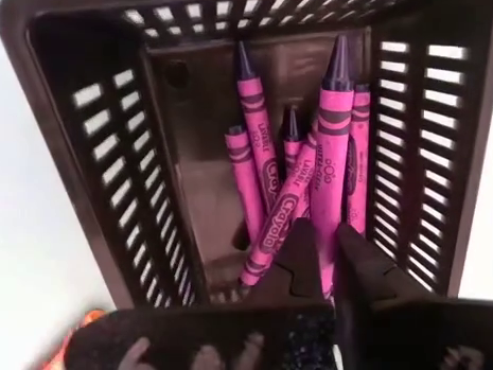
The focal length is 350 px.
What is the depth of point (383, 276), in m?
0.070
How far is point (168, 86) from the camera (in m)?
0.127
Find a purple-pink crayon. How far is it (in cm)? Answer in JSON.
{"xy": [249, 85], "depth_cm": 12.0}
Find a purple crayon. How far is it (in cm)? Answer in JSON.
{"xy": [336, 95], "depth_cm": 8.8}
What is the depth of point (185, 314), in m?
0.036
